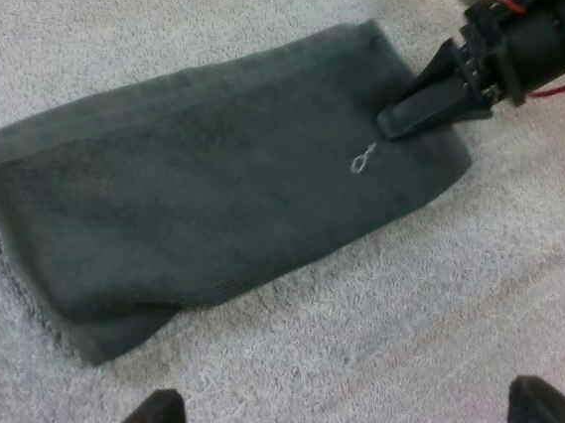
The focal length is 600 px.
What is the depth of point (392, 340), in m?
0.366
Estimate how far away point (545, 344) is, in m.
0.414
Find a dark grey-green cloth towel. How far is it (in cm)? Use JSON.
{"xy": [148, 200], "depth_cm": 34.3}
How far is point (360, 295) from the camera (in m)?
0.372
